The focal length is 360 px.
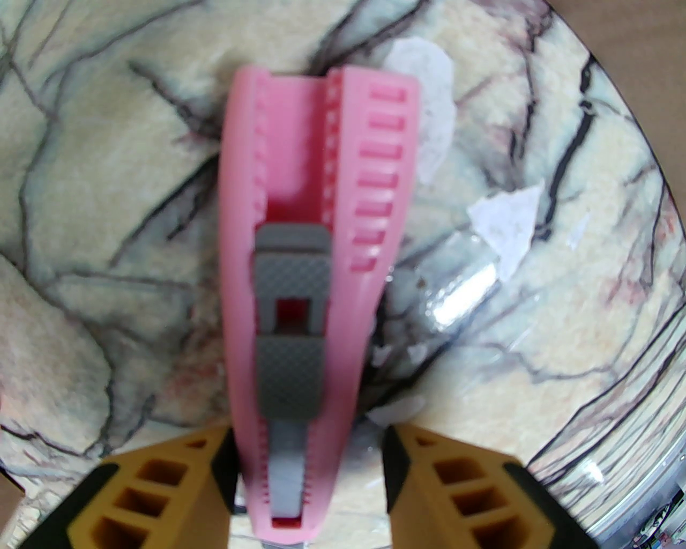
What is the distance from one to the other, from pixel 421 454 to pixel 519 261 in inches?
2.02

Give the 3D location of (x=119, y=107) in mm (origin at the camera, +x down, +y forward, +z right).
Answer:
(-35, 66, -43)

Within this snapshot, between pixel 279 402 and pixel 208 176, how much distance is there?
0.049 m

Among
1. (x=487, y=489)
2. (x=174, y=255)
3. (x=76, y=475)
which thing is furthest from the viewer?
(x=76, y=475)

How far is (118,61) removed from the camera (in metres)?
0.062

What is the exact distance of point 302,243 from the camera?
61 mm

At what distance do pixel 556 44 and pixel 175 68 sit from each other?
0.094m

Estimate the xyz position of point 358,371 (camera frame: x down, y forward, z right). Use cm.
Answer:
(2.2, 7.2, 1.0)

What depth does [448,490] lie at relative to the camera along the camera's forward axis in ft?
0.180

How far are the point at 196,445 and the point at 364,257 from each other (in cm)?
6.1

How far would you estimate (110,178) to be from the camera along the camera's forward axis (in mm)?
70

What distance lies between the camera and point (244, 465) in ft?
0.258

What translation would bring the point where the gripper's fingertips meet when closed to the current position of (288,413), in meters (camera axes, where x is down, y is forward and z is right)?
(-0.015, -0.022, 0.001)

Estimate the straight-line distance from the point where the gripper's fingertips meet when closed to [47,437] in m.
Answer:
0.101

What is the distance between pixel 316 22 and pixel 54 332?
105 millimetres

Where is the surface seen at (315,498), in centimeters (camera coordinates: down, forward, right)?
(6.4, 8.2, 0.1)

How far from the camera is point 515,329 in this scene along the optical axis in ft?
0.268

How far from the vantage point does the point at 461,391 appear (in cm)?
8.7

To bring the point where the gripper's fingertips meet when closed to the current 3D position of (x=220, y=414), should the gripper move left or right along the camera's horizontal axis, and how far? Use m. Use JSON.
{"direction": "left", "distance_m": 0.019}

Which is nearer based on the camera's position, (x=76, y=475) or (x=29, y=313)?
(x=29, y=313)

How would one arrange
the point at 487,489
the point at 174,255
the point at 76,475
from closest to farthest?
the point at 487,489
the point at 174,255
the point at 76,475

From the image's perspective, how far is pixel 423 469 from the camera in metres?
0.063

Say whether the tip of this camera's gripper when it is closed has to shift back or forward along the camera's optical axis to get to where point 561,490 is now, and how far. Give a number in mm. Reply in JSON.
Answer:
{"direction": "forward", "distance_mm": 18}

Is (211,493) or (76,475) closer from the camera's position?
(211,493)

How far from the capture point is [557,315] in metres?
0.081
